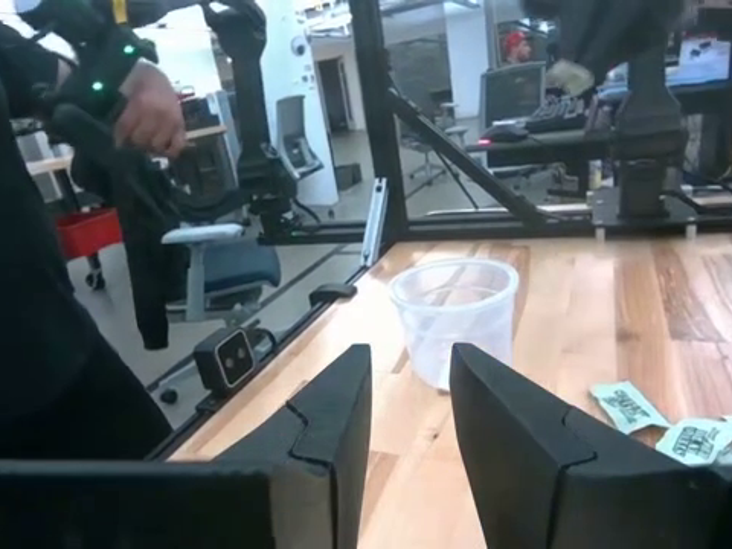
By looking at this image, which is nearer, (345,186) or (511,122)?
(511,122)

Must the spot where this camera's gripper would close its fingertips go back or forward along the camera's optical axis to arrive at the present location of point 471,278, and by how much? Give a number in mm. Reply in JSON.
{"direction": "forward", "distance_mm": 329}

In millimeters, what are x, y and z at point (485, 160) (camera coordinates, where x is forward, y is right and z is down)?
(1281, 308, -293)

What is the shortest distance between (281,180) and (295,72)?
413.1cm

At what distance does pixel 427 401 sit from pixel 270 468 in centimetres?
37.9

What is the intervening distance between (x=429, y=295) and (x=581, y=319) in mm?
165

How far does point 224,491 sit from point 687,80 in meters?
1.454

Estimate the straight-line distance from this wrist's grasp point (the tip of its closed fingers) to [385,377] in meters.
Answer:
0.345

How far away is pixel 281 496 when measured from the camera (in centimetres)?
3.7

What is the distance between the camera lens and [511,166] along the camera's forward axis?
4.148 feet

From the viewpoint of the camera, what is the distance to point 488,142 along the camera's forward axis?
4.209ft

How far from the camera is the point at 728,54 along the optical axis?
1127 millimetres

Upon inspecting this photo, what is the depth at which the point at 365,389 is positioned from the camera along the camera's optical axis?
88 millimetres

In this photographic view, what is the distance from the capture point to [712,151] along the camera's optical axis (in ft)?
3.806

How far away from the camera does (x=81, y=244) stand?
3.094 meters

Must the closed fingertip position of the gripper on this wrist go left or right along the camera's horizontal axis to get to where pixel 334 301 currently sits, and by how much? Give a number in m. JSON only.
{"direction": "left", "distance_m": 0.050}

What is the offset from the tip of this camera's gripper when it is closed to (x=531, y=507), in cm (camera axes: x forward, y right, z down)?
(-4.2, 1.3, 1.3)

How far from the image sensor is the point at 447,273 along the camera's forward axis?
17.52 inches

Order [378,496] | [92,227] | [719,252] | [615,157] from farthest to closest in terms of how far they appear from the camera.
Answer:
[92,227] > [615,157] > [719,252] > [378,496]

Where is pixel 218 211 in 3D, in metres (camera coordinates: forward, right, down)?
(1.885, -0.560, -0.241)

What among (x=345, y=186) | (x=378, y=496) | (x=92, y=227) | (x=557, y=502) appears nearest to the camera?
(x=557, y=502)

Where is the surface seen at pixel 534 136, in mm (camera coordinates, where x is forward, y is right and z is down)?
(1271, 431, -353)

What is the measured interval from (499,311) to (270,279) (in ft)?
4.688

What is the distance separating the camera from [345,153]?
4923 millimetres

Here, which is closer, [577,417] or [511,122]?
[577,417]

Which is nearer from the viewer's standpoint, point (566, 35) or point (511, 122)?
point (566, 35)

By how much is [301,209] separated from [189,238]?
0.795m
